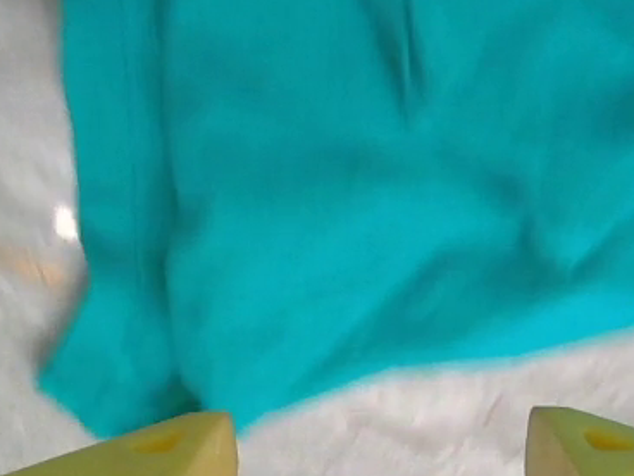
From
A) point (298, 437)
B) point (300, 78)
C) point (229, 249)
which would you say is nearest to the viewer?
point (300, 78)

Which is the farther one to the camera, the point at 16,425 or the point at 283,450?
the point at 283,450

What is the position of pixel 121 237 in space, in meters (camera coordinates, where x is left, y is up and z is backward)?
(0.053, 0.000, -0.191)

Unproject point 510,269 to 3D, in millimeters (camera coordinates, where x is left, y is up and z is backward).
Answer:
(-65, -11, -222)

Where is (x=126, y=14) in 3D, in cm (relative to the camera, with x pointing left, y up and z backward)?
(4.5, 5.3, -16.1)

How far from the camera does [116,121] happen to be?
0.17 m

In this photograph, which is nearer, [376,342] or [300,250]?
[300,250]

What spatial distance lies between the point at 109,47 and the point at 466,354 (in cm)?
15.2

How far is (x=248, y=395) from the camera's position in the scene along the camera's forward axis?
224 mm

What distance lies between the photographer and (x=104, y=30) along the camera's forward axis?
0.534ft

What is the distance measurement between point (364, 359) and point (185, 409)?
0.06 meters

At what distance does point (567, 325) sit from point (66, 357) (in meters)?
0.17

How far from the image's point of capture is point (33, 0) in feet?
0.52

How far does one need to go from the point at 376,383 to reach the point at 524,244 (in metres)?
0.07

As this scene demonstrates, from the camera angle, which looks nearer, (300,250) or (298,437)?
(300,250)

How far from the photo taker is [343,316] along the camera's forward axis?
21.6 centimetres

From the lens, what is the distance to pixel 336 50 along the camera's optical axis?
0.572 feet

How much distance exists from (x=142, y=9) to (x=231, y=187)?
52 mm

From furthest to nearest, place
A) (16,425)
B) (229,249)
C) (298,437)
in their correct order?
(298,437) → (16,425) → (229,249)

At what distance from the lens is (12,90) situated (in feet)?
0.55

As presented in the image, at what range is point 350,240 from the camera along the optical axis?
0.20 m

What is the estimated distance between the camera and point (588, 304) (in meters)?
0.24

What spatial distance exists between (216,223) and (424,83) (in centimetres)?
7.0
